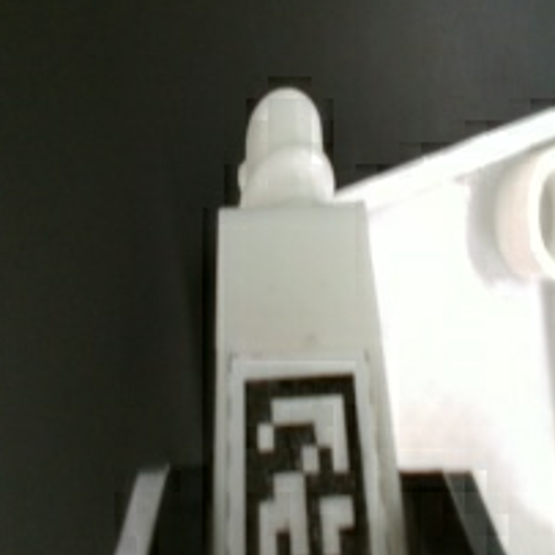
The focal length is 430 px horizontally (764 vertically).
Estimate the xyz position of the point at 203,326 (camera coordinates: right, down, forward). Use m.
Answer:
(-0.034, 0.013, 0.201)

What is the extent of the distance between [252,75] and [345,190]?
53 millimetres

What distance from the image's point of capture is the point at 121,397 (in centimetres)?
19.8

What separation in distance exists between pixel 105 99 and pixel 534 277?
0.654 ft

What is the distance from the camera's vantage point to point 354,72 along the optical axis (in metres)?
0.205

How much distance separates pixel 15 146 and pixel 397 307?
0.592 feet

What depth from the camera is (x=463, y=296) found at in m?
0.208

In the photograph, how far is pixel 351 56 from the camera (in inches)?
8.05

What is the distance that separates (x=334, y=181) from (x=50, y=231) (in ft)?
0.431

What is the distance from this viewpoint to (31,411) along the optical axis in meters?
0.196

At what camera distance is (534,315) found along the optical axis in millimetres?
212

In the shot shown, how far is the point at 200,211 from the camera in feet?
0.657

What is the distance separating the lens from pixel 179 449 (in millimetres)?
200

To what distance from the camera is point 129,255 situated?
0.650 ft

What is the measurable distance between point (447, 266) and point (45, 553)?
200 millimetres

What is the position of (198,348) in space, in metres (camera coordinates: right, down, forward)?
(-0.037, 0.019, 0.200)

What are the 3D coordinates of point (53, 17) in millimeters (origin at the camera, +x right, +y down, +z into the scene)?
(-102, -66, 195)

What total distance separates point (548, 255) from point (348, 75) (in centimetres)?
9.7
